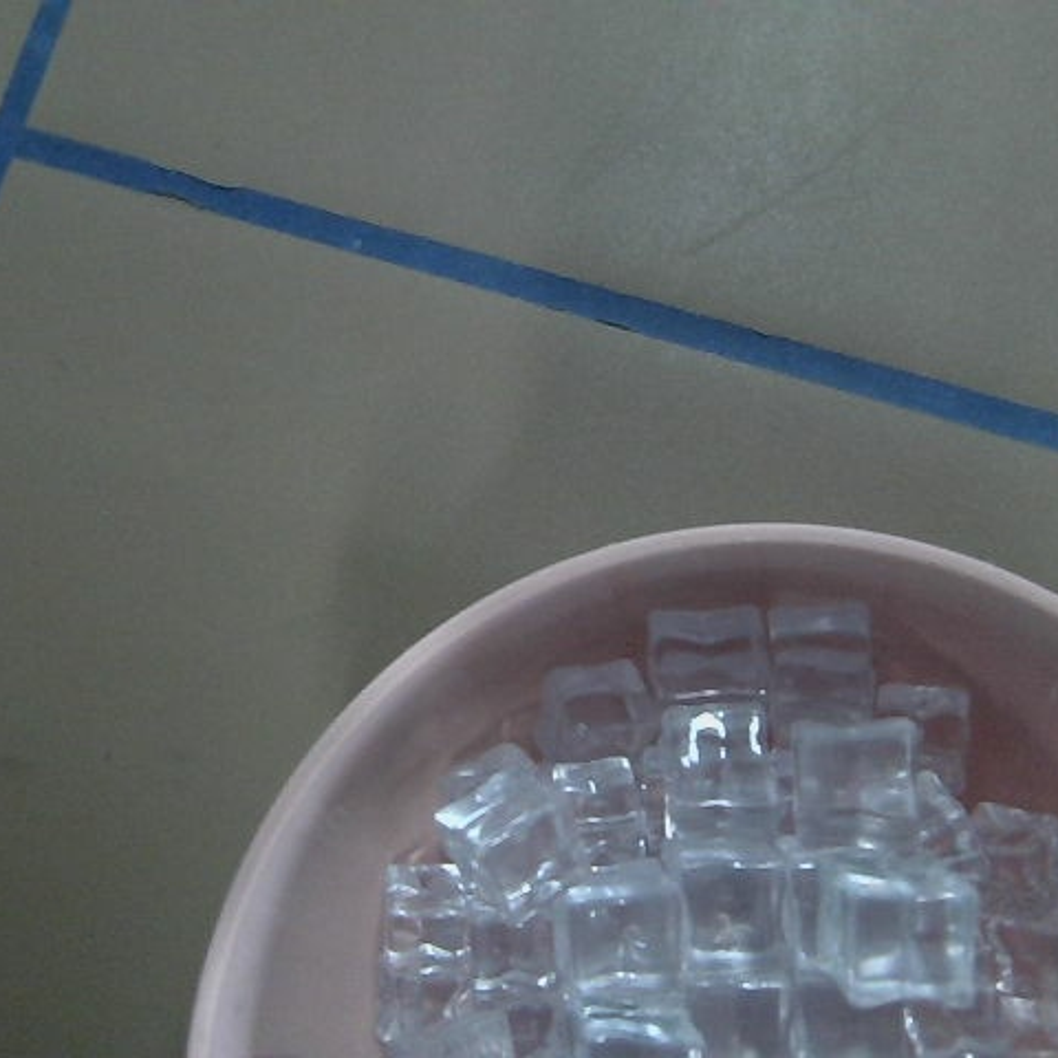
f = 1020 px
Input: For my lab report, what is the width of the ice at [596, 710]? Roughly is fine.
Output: The span of the ice at [596, 710] from edge to edge is 1 inch.
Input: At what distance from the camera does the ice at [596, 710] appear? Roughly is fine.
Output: The ice at [596, 710] appears at a camera distance of 9 inches.
